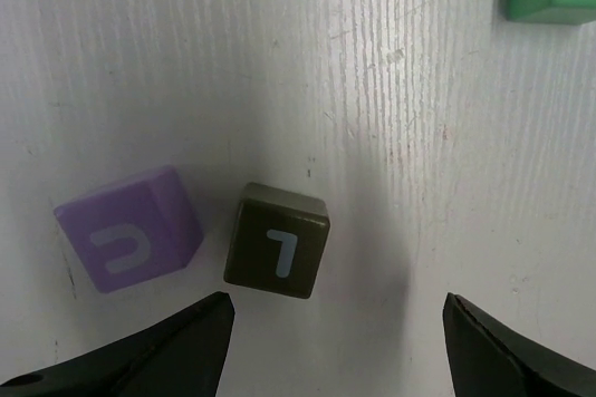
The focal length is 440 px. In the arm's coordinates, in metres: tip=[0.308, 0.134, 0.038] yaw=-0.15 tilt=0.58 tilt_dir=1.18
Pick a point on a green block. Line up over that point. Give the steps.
Green block: pixel (572, 3)
Going straight down, the gripper lands at: (329, 276)
Gap right in the image ≈ 0.070 m
Gap up in the image ≈ 0.093 m
Image right, in the arm's axes = (cos(yaw), sin(yaw)) = (cos(-0.15), sin(-0.15)) = (0.989, -0.149)
Image up, in the arm's axes = (-sin(yaw), cos(yaw)) = (0.149, 0.989)
Move = gap right · image right + gap up · image up = 0.070 · (0.989, -0.149) + 0.093 · (0.149, 0.989) = (0.083, 0.082) m
Target = tip + move = (0.308, 0.134) + (0.083, 0.082) = (0.391, 0.216) m
Length of the move = √(0.083² + 0.082²) = 0.117 m
Already lined up (within 0.02 m)? 0.117 ≥ 0.02, so no
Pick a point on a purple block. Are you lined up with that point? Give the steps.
Purple block: pixel (133, 230)
Going straight down, the gripper lands at: (329, 276)
Gap right in the image ≈ -0.060 m
Gap up in the image ≈ 0.030 m
Image right, in the arm's axes = (cos(yaw), sin(yaw)) = (cos(-0.15), sin(-0.15)) = (0.989, -0.149)
Image up, in the arm's axes = (-sin(yaw), cos(yaw)) = (0.149, 0.989)
Move = gap right · image right + gap up · image up = -0.060 · (0.989, -0.149) + 0.030 · (0.149, 0.989) = (-0.055, 0.039) m
Target = tip + move = (0.308, 0.134) + (-0.055, 0.039) = (0.253, 0.173) m
Length of the move = √((-0.055)² + 0.039²) = 0.067 m
Lined up (within 0.02 m)? 0.067 ≥ 0.02, so no
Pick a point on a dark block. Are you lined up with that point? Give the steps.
Dark block: pixel (281, 228)
Going straight down, the gripper lands at: (329, 276)
Gap right in the image ≈ -0.016 m
Gap up in the image ≈ 0.029 m
Image right, in the arm's axes = (cos(yaw), sin(yaw)) = (cos(-0.15), sin(-0.15)) = (0.989, -0.149)
Image up, in the arm's axes = (-sin(yaw), cos(yaw)) = (0.149, 0.989)
Move = gap right · image right + gap up · image up = -0.016 · (0.989, -0.149) + 0.029 · (0.149, 0.989) = (-0.012, 0.031) m
Target = tip + move = (0.308, 0.134) + (-0.012, 0.031) = (0.296, 0.165) m
Length of the move = √((-0.012)² + 0.031²) = 0.033 m
Lined up (within 0.02 m)? 0.033 ≥ 0.02, so no
